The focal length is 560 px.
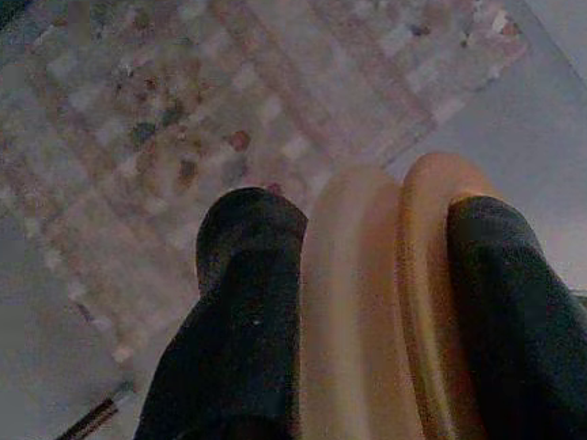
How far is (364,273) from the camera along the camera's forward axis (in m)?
0.07

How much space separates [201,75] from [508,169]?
0.39 metres

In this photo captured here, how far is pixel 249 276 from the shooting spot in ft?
0.23

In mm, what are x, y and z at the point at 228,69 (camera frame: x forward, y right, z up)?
(668, -78, 184)

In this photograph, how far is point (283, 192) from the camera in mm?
669

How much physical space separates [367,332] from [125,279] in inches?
27.40

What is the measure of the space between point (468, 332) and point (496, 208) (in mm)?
25

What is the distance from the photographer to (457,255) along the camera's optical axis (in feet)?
0.25

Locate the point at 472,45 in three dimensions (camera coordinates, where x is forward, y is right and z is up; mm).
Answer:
(608, 206, 201)

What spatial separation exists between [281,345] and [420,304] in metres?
0.02

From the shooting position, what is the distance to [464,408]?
6.2 cm

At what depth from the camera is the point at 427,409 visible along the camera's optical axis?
6.3 cm

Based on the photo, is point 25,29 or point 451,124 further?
point 25,29

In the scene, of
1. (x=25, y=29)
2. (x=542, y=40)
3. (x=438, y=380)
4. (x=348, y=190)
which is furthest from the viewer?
(x=25, y=29)

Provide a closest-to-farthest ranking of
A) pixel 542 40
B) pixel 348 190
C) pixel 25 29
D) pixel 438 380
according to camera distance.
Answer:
pixel 438 380 < pixel 348 190 < pixel 542 40 < pixel 25 29

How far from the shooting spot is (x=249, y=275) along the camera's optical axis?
7.1cm

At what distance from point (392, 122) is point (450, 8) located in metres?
0.15

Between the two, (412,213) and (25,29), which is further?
(25,29)

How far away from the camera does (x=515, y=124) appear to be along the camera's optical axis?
1.988 ft

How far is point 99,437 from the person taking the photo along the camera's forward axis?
75.1 cm

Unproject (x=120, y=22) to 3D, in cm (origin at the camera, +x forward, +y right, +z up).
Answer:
(69.2, -21.6, 24.8)

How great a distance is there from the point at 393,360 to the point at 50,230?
0.75 meters

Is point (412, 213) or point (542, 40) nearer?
point (412, 213)
